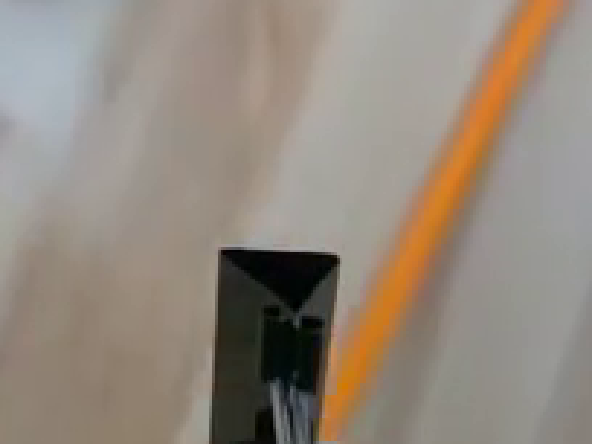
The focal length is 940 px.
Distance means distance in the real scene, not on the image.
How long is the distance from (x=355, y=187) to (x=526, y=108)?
0.051 metres

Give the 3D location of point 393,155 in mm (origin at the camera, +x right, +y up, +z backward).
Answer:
(21, 15, -218)

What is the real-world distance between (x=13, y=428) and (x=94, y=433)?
17 millimetres

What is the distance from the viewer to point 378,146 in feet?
0.710

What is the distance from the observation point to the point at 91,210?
0.610 feet

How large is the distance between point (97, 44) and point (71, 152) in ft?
0.072

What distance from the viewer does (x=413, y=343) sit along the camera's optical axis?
0.723ft

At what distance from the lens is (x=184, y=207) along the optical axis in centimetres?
19.5

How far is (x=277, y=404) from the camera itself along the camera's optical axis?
11.1 cm

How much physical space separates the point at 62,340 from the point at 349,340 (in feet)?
0.210

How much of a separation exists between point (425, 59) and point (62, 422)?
0.114m

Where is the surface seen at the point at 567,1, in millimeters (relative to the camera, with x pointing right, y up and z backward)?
(64, 52, -240)

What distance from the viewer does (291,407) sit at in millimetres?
110

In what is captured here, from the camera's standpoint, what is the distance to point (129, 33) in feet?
0.624

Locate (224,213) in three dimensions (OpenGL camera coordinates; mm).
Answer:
(-15, 2, -199)

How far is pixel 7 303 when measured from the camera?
0.178 metres

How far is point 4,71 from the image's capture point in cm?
17.9

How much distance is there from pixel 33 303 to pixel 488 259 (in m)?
0.109
